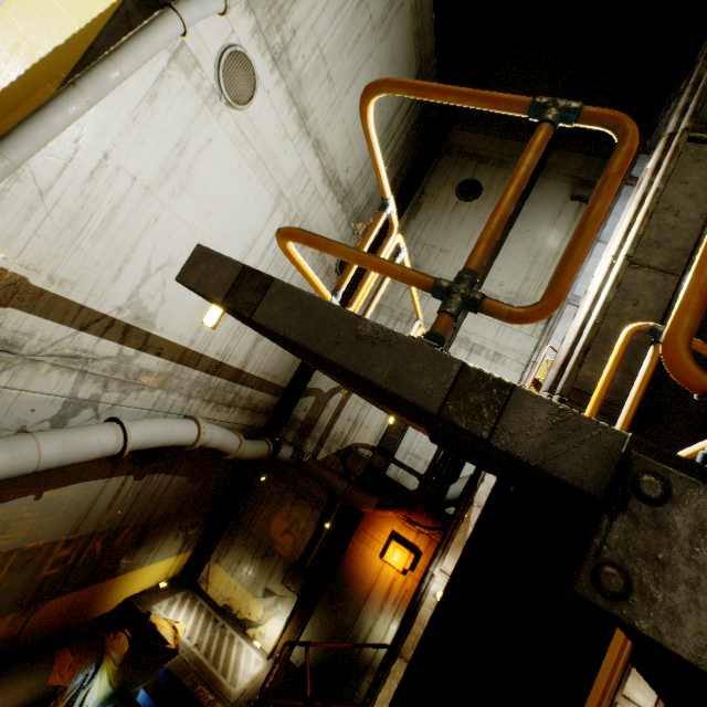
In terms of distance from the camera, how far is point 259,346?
901cm

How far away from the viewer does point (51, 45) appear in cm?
373

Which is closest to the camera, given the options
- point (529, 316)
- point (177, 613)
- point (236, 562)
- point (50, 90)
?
point (529, 316)

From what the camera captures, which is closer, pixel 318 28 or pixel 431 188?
pixel 318 28

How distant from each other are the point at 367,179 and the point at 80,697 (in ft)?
43.5

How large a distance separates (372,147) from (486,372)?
1938 millimetres

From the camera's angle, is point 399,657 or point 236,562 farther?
point 236,562

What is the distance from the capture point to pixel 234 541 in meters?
10.4

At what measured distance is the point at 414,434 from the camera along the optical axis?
32.4 ft

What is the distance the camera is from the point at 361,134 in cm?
892

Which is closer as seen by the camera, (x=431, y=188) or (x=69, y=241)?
(x=69, y=241)

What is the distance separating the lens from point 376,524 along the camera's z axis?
31.2 ft

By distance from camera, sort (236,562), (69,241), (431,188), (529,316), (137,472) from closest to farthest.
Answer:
(529,316) < (69,241) < (137,472) < (236,562) < (431,188)

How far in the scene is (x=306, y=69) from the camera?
6641 mm

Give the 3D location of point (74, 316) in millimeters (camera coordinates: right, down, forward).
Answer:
(-3970, -527, 5031)

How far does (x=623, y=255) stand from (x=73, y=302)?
6671 millimetres

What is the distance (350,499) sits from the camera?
9.12m

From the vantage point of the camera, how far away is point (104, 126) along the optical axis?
4406 millimetres

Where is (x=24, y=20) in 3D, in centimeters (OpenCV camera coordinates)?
(-326, -331, 351)

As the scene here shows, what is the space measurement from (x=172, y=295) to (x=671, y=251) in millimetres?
6828

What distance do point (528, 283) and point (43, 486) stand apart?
38.6 feet

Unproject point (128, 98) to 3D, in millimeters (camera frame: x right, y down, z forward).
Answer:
(-2859, -3239, 4496)

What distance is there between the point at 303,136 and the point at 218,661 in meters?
12.0
